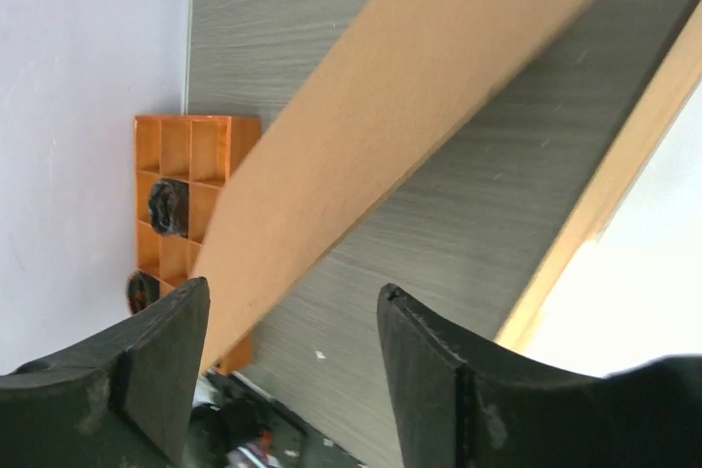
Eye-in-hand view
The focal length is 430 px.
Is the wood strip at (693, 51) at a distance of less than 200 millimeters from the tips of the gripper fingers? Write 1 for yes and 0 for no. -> 0
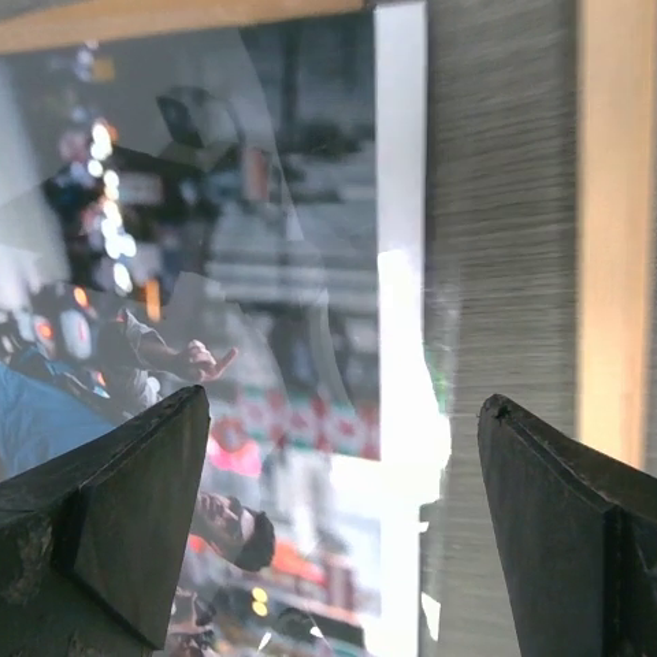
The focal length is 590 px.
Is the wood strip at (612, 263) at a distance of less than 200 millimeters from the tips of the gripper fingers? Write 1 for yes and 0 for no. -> 1
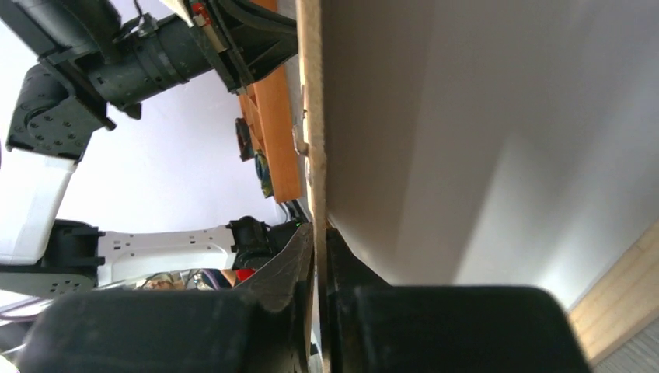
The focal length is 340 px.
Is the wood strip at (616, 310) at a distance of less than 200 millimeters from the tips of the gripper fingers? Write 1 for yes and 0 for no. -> 1
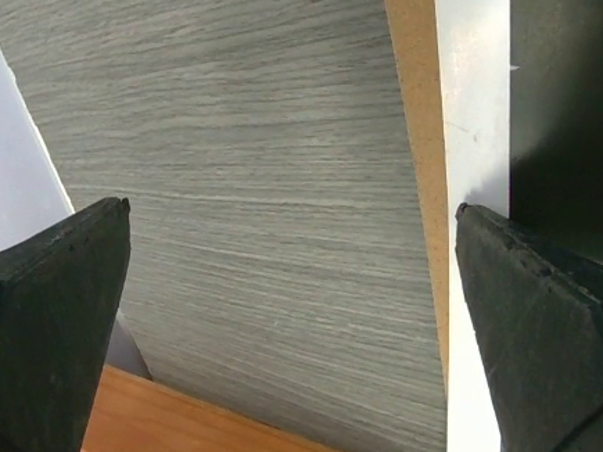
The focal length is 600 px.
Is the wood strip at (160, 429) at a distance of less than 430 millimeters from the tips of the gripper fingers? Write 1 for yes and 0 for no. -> 1
